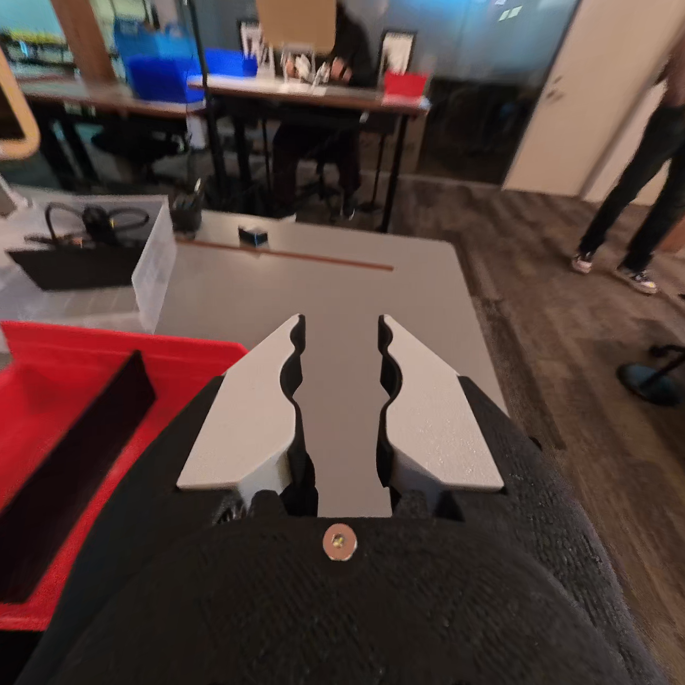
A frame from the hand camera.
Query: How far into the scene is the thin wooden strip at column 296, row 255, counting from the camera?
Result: 63.5 cm.
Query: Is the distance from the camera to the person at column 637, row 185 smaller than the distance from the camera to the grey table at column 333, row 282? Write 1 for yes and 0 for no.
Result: 0
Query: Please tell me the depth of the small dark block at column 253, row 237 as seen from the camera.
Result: It's about 63.9 cm away.
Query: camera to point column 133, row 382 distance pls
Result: Point column 133, row 382 sits about 30.1 cm away.
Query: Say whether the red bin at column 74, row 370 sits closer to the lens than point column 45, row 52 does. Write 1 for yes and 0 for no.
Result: 1
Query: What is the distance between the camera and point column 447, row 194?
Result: Estimated at 325.9 cm.
